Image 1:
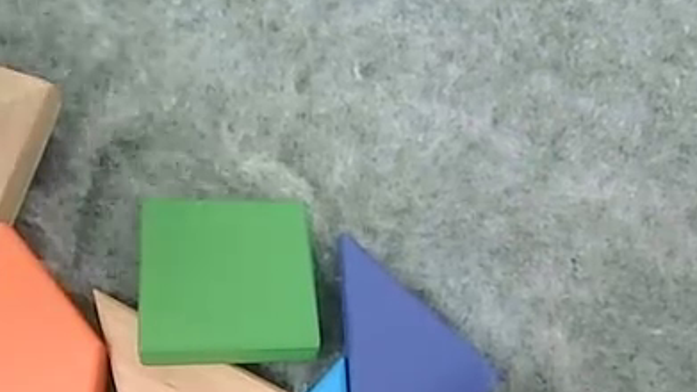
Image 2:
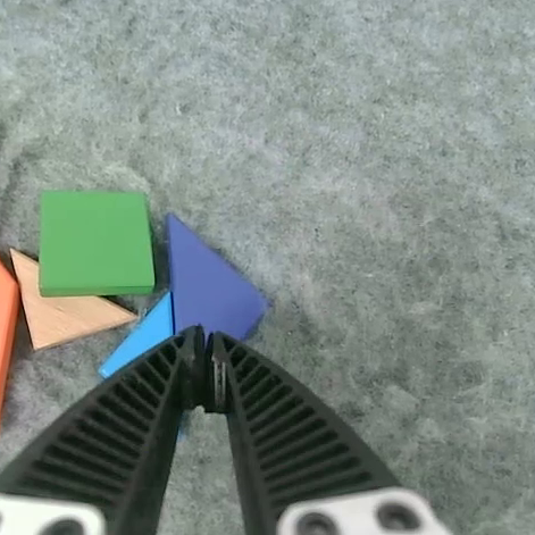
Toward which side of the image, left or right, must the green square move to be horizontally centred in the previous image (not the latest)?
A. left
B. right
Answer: B.
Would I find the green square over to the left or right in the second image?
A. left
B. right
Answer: A.
